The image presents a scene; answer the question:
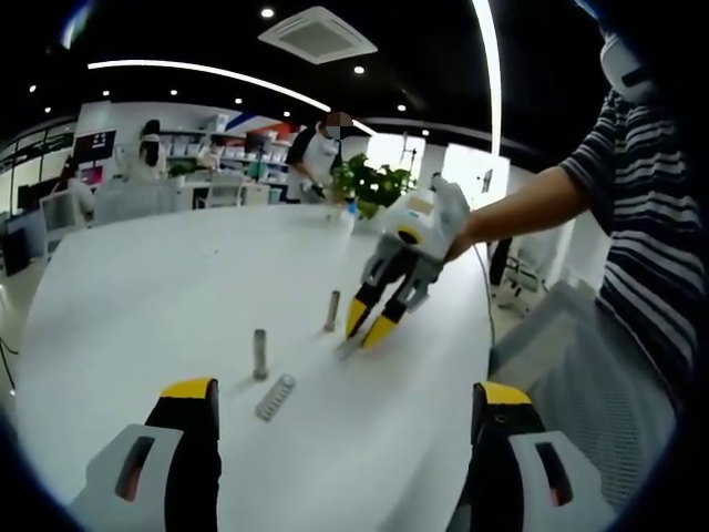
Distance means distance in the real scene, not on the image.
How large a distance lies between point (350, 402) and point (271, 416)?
7.8 cm

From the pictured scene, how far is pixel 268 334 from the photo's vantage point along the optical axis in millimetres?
281

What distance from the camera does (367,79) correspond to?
290.6 centimetres

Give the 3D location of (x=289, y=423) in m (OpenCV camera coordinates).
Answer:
(-0.053, 0.131, 0.171)

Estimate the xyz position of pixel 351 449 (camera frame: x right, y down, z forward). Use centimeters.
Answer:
(0.1, 14.7, 15.8)

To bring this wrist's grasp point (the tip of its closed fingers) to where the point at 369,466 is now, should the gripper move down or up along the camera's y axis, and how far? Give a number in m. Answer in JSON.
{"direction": "down", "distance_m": 0.097}

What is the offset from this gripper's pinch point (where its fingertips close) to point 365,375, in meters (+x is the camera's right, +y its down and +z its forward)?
(0.013, 0.055, 0.132)

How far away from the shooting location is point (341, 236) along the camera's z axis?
0.837 m

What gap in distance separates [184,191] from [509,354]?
9.758 feet

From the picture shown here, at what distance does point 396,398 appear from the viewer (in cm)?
22.1

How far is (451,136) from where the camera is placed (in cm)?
409.0

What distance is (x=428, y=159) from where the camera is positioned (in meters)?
4.500

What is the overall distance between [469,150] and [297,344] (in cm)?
517.5

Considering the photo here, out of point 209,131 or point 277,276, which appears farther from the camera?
point 209,131

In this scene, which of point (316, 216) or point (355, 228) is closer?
point (355, 228)

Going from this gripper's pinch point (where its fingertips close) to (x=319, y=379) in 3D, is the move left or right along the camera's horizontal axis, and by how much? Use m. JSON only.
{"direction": "left", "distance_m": 0.036}

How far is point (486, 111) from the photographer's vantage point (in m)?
2.769

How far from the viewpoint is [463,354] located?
1.014 ft

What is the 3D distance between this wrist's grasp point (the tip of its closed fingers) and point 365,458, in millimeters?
100

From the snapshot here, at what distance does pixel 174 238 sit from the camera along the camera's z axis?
0.525 m

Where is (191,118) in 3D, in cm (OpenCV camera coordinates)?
(-319.8, -314.8, 308.5)

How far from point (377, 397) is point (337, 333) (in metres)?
0.115

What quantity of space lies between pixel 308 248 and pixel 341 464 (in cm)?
55.3

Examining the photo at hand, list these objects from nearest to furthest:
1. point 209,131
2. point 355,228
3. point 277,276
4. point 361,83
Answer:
point 277,276, point 355,228, point 361,83, point 209,131

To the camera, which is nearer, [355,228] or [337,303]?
[337,303]

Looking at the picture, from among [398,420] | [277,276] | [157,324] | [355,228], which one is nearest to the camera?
[398,420]

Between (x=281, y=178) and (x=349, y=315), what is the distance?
15.968 feet
